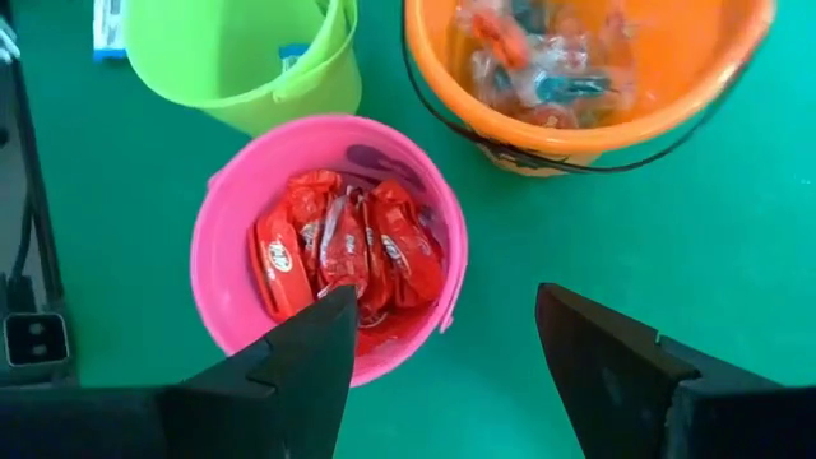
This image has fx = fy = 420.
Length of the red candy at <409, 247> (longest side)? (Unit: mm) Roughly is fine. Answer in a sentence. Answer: A ruler laid along the red candy at <409, 247> would read about 83mm.
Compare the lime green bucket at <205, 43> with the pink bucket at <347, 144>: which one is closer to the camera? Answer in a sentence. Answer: Depth-wise, of the lime green bucket at <205, 43> and the pink bucket at <347, 144>, the nearer is the pink bucket.
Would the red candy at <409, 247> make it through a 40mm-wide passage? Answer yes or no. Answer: yes
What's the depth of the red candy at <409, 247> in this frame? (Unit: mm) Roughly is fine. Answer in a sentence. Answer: The camera is separated from the red candy at <409, 247> by 258mm.
